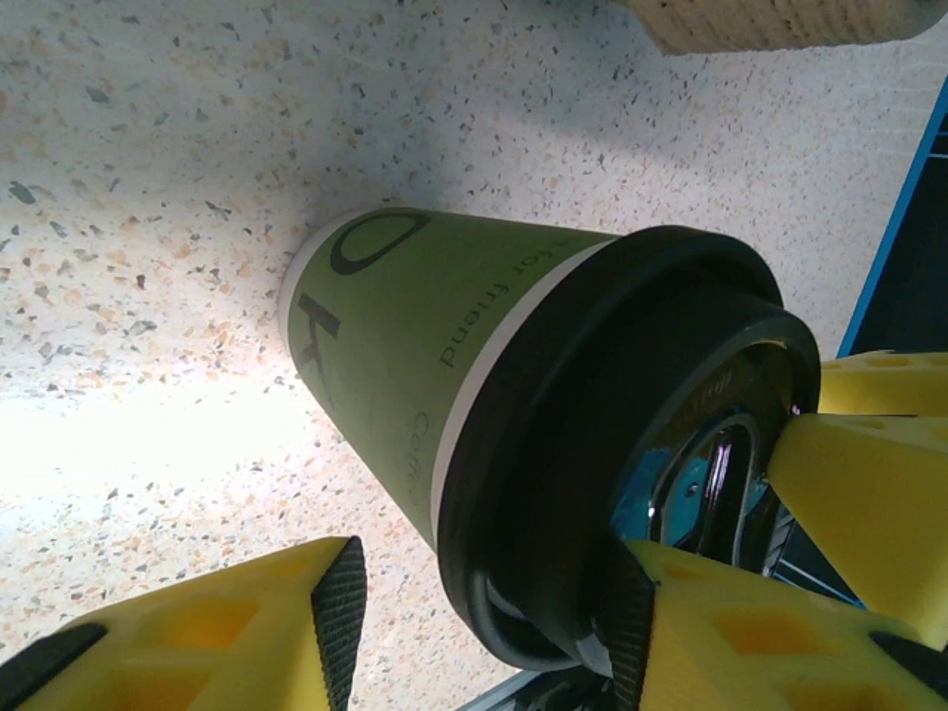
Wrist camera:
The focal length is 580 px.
**Question:** If you widened the canvas to add room next to the yellow-green cup near (399, 339) on the side away from the black lid near (593, 445), which edge would you extend, left or right?
**Answer:** left

**Question:** If the image were mirrored left-to-right, which side would the black lid near (593, 445) be on relative to the yellow-green cup near (399, 339), left or right?
**Answer:** left

